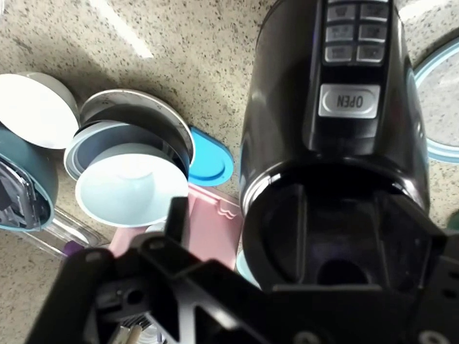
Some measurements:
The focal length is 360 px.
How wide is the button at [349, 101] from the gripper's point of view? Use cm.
2
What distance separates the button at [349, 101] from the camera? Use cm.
20
